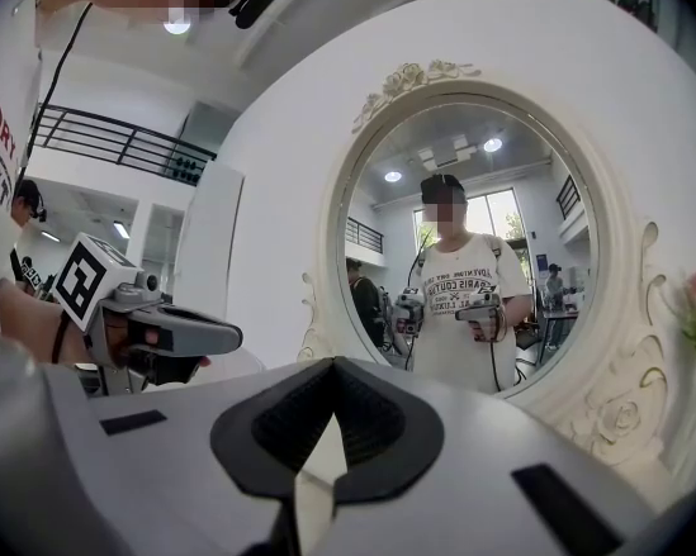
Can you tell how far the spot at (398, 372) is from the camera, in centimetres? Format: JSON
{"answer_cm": 8}
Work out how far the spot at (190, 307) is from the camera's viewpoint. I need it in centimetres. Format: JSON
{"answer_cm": 81}
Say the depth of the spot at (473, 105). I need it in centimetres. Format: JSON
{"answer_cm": 26}
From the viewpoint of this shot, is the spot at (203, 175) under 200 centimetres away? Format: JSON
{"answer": true}
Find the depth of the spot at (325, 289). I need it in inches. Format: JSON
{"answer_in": 16}
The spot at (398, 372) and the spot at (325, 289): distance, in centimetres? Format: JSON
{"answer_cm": 32}
